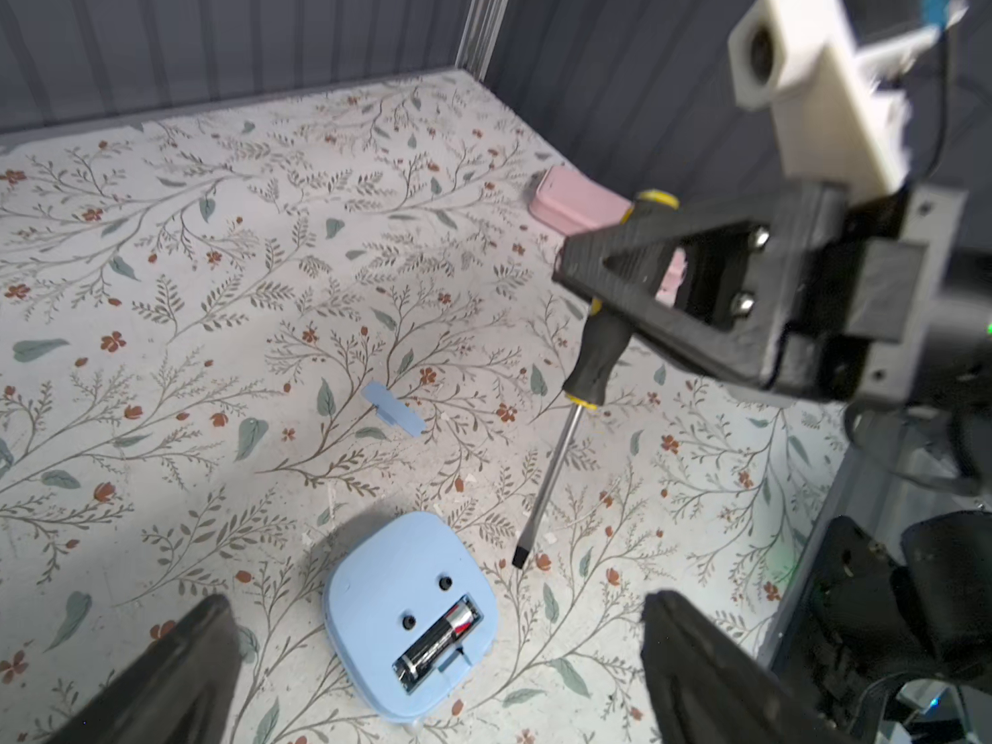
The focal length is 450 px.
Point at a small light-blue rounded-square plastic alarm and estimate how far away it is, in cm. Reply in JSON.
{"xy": [390, 570], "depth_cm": 26.5}
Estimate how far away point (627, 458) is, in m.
0.396
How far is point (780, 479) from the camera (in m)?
0.428
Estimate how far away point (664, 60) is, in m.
0.555
